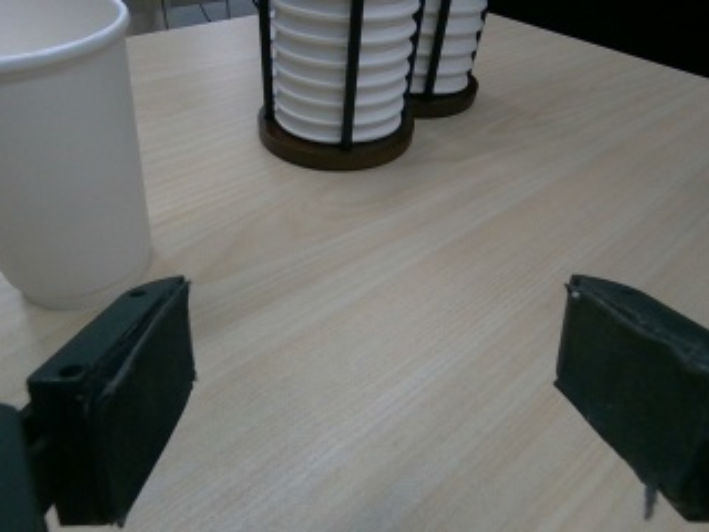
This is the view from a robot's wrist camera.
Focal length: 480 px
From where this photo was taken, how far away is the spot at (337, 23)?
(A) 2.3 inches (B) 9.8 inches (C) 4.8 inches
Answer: B
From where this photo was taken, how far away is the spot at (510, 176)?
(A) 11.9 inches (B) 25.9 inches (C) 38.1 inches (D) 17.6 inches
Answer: A
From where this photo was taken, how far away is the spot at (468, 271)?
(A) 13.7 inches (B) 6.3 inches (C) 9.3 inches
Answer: C
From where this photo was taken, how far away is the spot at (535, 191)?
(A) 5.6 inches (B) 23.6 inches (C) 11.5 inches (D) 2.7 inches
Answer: C
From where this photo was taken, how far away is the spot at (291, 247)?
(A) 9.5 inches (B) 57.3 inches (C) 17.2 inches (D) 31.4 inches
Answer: A
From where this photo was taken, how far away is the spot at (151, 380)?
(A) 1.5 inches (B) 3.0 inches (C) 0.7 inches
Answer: B
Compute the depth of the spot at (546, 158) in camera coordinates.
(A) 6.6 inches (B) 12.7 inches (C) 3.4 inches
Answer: B
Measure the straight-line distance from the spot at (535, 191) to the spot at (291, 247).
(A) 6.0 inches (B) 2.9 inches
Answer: A
